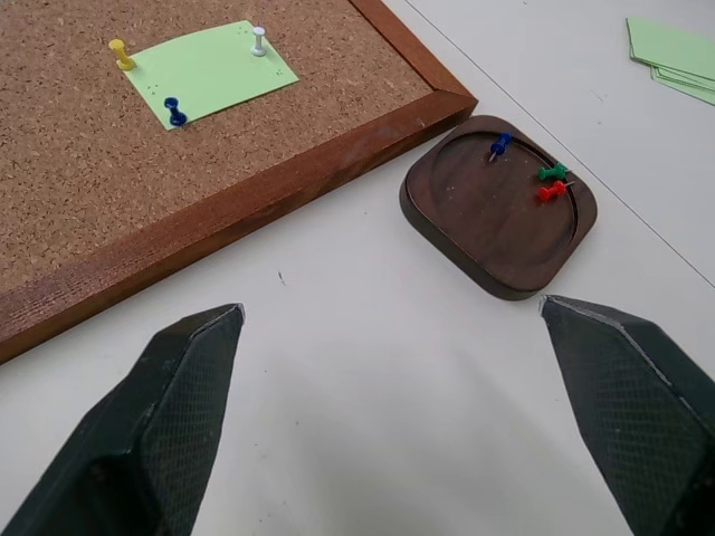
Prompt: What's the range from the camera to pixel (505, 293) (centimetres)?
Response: 20.9 centimetres

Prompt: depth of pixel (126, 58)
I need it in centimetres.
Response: 21.1 centimetres

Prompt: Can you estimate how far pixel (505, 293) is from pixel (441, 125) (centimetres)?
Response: 9.9 centimetres

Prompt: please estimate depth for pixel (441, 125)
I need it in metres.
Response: 0.241 metres

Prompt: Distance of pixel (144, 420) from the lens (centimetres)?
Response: 6.0 centimetres

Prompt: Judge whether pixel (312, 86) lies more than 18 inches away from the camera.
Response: Nope

